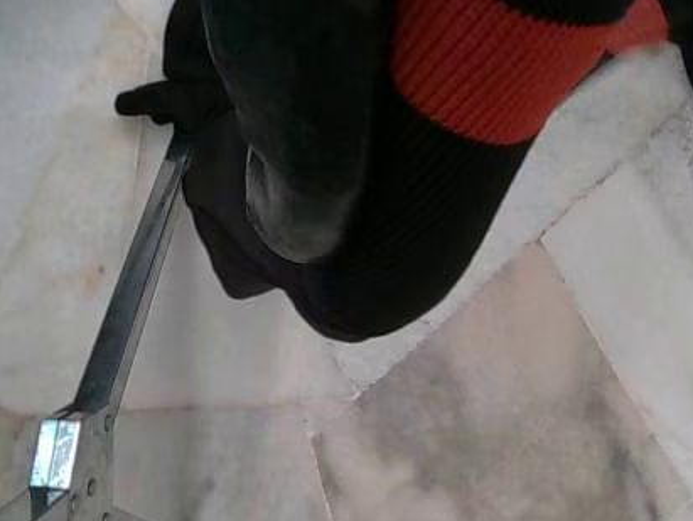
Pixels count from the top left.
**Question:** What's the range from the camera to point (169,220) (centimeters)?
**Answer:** around 49.9 cm

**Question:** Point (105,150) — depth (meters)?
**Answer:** around 0.611 m

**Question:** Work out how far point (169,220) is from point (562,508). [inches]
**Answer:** around 17.7 in

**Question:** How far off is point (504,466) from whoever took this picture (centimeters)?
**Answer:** around 63.0 cm

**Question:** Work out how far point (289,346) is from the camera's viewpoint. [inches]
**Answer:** around 24.4 in

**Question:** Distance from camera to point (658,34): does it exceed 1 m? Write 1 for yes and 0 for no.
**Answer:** 0

